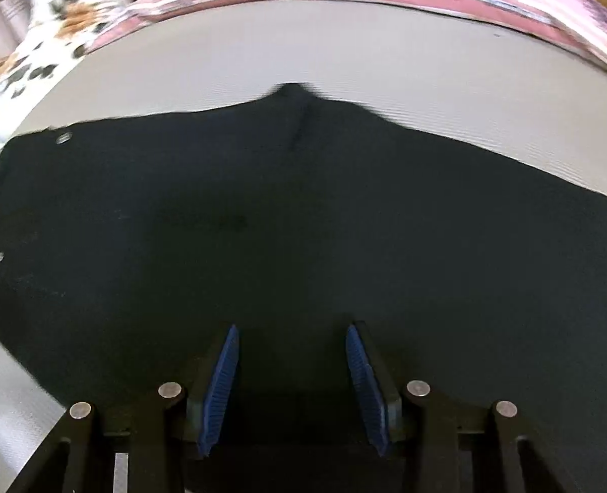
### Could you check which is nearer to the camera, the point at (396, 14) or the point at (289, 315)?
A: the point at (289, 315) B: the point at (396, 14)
A

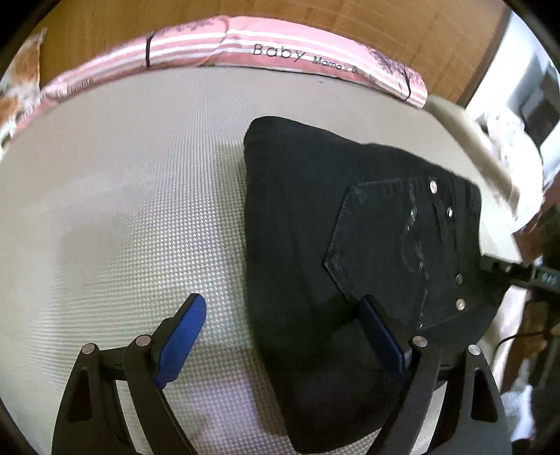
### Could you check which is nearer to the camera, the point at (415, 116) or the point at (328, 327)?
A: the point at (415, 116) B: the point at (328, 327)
B

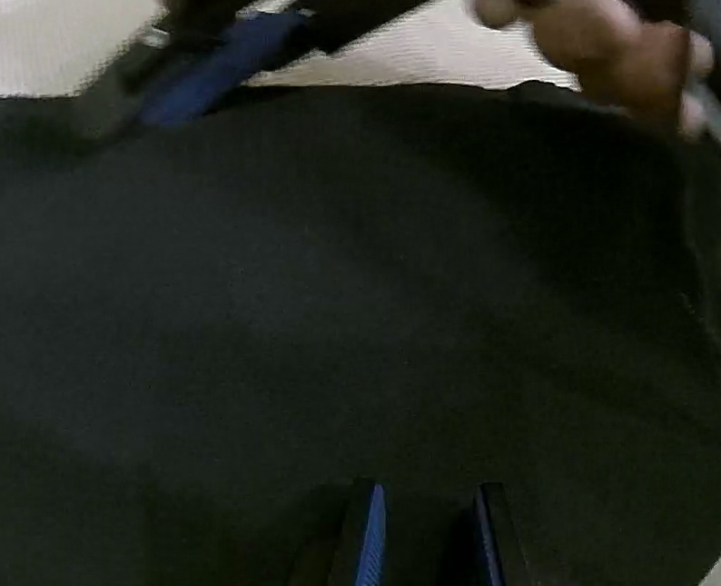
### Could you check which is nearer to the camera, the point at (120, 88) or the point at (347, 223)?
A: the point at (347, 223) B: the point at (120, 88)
B

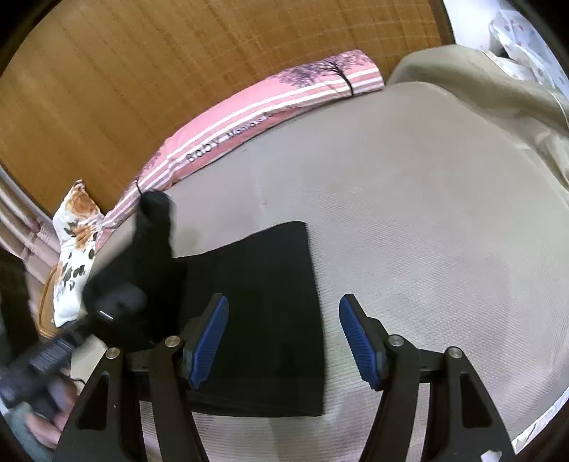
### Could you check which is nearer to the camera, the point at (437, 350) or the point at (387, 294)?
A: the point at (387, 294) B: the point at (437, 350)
B

